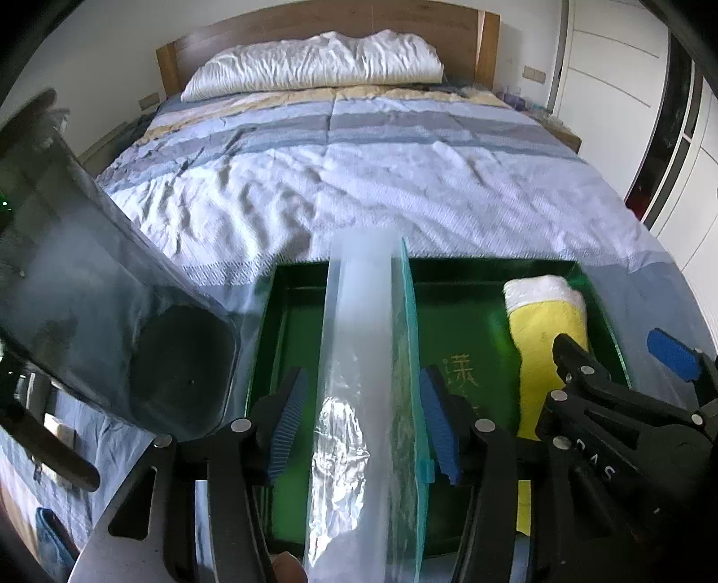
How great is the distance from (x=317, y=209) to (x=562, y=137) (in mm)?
1476

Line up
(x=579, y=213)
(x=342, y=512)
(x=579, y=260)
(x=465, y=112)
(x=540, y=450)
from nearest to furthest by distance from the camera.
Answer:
(x=540, y=450), (x=342, y=512), (x=579, y=260), (x=579, y=213), (x=465, y=112)

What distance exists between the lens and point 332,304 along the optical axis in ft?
0.653

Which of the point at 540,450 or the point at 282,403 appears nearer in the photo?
the point at 540,450

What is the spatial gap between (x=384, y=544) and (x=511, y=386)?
15.6cm

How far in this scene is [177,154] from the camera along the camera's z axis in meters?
0.541

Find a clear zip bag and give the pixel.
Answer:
(363, 358)

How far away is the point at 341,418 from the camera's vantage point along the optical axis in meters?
0.150

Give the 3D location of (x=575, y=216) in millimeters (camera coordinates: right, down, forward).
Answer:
(332, -139, 323)

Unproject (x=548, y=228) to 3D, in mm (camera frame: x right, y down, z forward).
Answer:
(247, -102, 301)

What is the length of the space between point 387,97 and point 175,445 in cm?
99.1

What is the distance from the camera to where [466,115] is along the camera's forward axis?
0.617 metres

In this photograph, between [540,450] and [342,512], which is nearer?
[540,450]

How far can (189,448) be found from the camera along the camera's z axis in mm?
67

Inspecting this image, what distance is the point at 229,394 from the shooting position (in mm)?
199

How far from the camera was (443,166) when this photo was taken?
39.5 cm

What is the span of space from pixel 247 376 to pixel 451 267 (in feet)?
0.661

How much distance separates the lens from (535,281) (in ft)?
0.677
